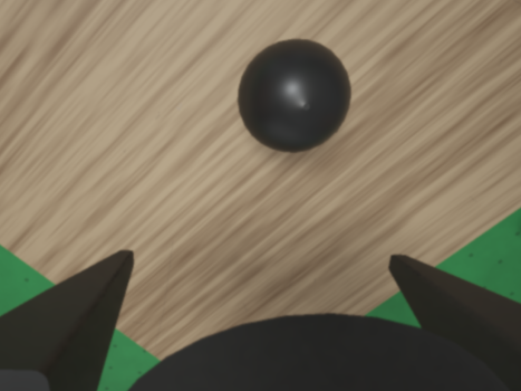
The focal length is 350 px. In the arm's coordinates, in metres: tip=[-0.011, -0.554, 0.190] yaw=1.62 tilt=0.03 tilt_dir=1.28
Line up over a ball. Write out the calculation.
Ball: at (293, 95)
Where the gripper would land: (238, 162)
Error right in the image ≈ 0.022 m
Error up in the image ≈ 0.058 m
Image right, in the arm's axes = (cos(yaw), sin(yaw)) = (cos(1.62), sin(1.62)) = (-0.049, 0.999)
Image up, in the arm's axes = (-sin(yaw), cos(yaw)) = (-0.999, -0.049)
Move = error right × image right + error up × image up = 0.022 × (-0.049, 0.999) + 0.058 × (-0.999, -0.049) = (-0.059, 0.019) m
New position = tip + move = (-0.011, -0.554) + (-0.059, 0.019) = (-0.070, -0.535) m
Distance to move = √((-0.059)² + 0.019²) = 0.062 m
Lined up before moving (within 0.02 m)? 0.062 ≥ 0.02, so no
